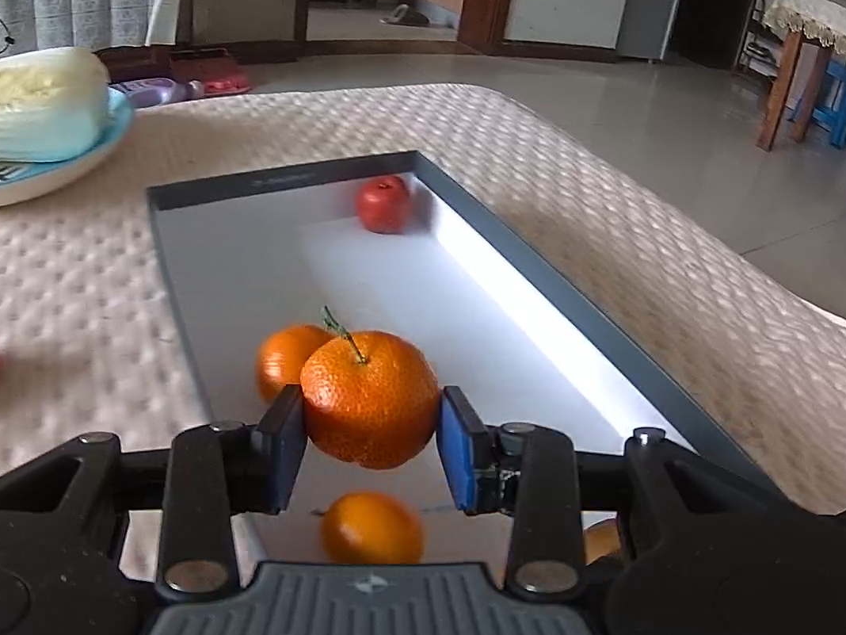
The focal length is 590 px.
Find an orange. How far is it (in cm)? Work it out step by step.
Pixel: (280, 360)
Opposite edges: (259, 391), (308, 324)
Size in the image = sqrt((308 - 259)**2 + (391 - 324)**2) = 83 px
Real size ~ 3.2 cm
Distance from the camera = focal length * real size / size in the image = 590 * 3.2 / 83 = 22.7 cm
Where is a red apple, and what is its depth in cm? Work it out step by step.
Pixel: (381, 199)
Opposite edges: (384, 177), (384, 233)
Size in the image = 233 - 177 = 56 px
Real size ~ 3.4 cm
Distance from the camera = focal length * real size / size in the image = 590 * 3.4 / 56 = 35.8 cm
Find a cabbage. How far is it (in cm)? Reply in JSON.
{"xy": [38, 106], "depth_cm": 35.1}
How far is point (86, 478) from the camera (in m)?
0.080
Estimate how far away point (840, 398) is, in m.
0.263
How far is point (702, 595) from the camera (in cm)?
5.2
